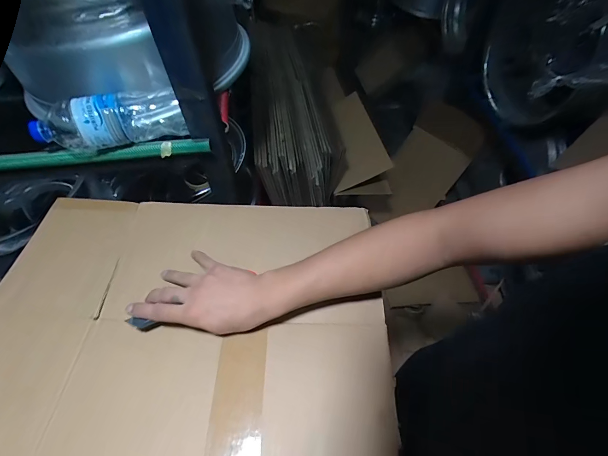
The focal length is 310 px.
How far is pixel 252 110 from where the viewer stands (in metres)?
1.321

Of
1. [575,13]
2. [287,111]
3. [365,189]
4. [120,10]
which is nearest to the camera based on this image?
[120,10]

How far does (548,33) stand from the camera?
0.864 metres

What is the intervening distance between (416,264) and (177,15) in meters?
0.411

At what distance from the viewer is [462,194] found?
1.849m

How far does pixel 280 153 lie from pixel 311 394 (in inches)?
31.71

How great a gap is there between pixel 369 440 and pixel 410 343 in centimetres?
122.5

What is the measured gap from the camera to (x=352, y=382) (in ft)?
1.231

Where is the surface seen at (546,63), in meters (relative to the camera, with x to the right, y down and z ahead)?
(0.723, -0.488, 0.919)

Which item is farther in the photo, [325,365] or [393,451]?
[325,365]

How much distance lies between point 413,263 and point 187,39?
0.397 m

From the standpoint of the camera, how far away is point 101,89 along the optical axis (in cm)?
50.0

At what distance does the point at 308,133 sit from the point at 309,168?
7.41 inches

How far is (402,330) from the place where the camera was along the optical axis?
1461mm

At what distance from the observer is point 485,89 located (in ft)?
4.549

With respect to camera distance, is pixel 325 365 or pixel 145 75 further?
pixel 145 75

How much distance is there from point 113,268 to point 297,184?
65.7cm

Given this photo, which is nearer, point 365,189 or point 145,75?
point 145,75

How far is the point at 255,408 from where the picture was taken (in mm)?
354

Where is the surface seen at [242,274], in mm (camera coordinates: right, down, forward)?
(-80, 60, 397)

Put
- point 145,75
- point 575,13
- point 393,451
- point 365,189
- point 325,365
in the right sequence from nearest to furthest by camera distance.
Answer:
1. point 393,451
2. point 325,365
3. point 145,75
4. point 575,13
5. point 365,189

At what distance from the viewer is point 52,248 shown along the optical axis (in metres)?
0.466

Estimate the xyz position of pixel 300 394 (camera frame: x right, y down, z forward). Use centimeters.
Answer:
(-0.5, 19.6, 36.4)
